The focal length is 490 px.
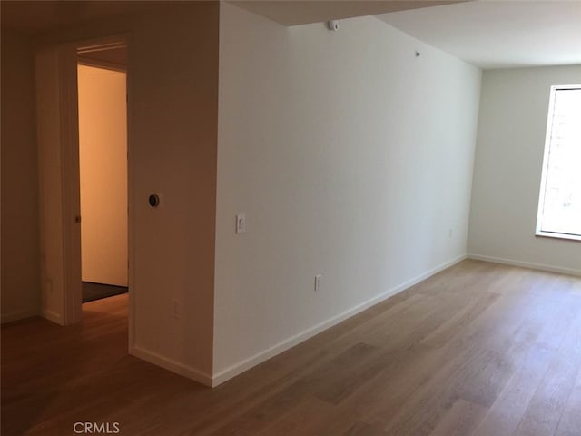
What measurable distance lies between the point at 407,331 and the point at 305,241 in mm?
1200

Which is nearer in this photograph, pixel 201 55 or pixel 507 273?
pixel 201 55

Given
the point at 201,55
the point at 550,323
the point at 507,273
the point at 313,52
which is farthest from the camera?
the point at 507,273

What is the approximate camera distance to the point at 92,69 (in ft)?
16.7

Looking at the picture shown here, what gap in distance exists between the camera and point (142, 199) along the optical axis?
3.21 metres

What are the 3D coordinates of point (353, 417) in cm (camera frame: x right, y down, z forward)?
(35, 110, 271)

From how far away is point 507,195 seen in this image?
264 inches

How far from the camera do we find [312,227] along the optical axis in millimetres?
3721

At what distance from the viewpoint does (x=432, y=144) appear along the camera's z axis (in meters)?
5.52

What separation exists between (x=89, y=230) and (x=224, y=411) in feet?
11.1

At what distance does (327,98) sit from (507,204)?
13.4ft

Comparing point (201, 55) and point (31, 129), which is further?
point (31, 129)

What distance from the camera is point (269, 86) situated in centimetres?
313

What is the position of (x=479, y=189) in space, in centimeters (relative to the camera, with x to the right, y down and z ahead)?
(266, -40, 689)

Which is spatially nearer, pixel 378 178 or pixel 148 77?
pixel 148 77

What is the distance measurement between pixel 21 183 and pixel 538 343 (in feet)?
14.2

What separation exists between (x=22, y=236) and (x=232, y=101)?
7.61 ft

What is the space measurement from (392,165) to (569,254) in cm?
325

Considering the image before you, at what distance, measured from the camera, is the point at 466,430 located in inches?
103

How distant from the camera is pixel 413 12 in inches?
155

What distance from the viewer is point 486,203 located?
6.86 metres

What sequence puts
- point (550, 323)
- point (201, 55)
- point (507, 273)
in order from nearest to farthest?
1. point (201, 55)
2. point (550, 323)
3. point (507, 273)

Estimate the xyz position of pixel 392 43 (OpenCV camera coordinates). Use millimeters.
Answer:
(931, -1593, 4473)
